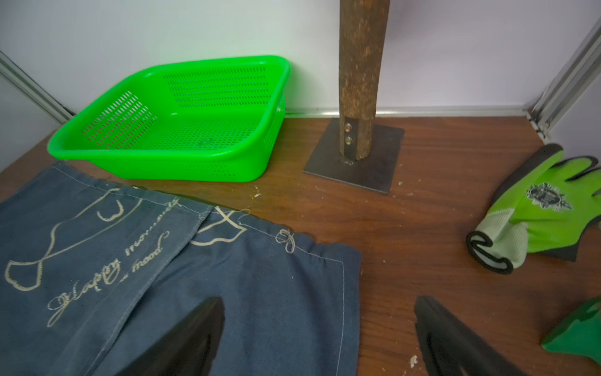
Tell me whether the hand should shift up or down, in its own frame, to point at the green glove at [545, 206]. down
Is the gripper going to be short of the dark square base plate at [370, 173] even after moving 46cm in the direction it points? No
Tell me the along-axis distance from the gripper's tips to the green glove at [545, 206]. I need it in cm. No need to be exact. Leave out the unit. 16
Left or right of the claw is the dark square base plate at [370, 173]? right
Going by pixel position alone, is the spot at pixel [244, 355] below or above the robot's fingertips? Below
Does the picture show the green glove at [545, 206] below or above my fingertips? Above
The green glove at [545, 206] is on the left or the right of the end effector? right
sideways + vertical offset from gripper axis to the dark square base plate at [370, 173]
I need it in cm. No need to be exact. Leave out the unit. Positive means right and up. 11, -4
